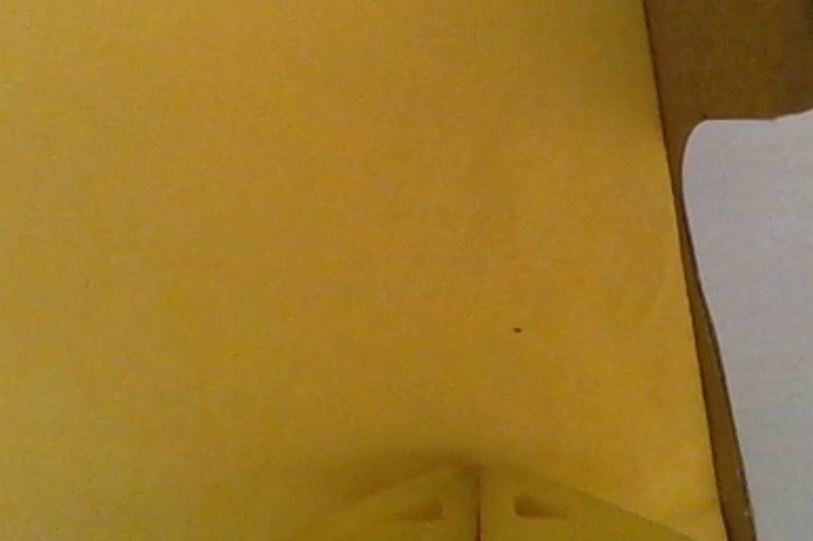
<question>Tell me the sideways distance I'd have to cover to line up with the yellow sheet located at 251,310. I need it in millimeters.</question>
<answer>27 millimeters to the left</answer>
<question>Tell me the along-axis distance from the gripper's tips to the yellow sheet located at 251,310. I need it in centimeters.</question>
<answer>~1.2 centimeters</answer>
